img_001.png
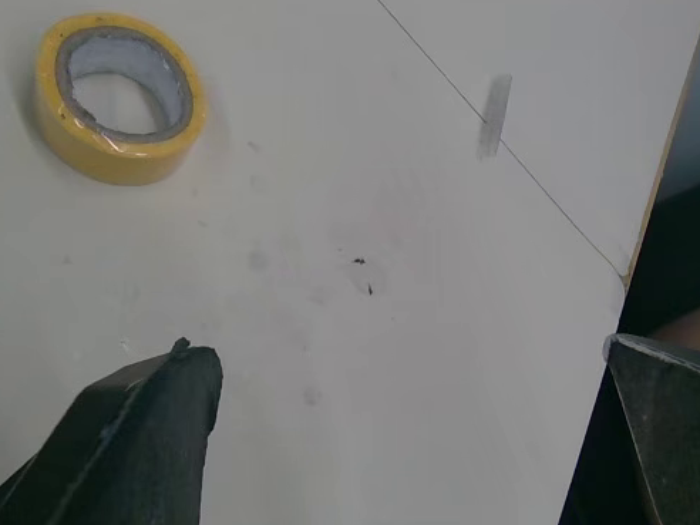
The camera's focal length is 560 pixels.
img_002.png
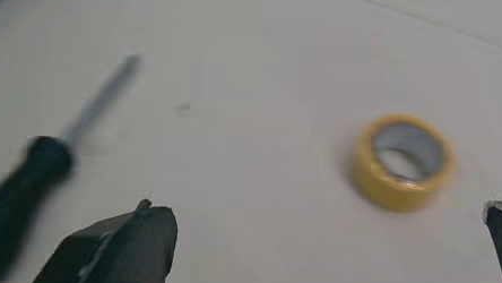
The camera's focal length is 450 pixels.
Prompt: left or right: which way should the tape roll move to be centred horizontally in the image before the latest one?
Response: right

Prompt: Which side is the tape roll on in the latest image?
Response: right

